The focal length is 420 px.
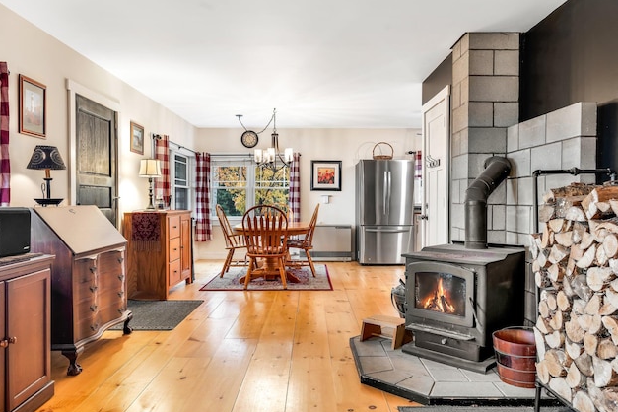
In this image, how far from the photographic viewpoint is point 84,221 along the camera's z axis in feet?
9.37

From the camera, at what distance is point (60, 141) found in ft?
10.7

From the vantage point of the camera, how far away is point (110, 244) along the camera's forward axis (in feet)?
9.54

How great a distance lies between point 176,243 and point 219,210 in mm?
828

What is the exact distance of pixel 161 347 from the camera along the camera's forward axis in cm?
288

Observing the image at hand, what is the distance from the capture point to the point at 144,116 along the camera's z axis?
4.90m

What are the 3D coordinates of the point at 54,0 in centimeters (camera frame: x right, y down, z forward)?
(-158, -128, 260)

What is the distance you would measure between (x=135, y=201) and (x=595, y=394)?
170 inches

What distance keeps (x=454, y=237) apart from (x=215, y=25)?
2.44 meters

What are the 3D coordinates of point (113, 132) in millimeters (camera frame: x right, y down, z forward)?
(-1928, -726, 4123)

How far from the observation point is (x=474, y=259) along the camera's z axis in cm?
236

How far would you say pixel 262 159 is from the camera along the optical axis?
5.61 metres

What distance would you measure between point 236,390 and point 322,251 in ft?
15.4

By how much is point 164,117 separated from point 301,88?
6.79 feet

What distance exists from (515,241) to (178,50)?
3.01m

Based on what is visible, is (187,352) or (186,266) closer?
(187,352)

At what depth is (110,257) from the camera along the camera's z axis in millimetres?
2941

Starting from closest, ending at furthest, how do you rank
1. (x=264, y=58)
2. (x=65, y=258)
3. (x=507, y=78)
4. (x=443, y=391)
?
1. (x=443, y=391)
2. (x=65, y=258)
3. (x=507, y=78)
4. (x=264, y=58)

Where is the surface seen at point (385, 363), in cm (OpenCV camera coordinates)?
(46, 93, 246)

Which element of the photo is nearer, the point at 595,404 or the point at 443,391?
the point at 595,404

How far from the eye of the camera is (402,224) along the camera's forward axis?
6.45 metres

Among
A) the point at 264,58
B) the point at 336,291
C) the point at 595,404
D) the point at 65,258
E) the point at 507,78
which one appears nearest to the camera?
the point at 595,404

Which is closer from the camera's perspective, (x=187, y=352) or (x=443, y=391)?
(x=443, y=391)
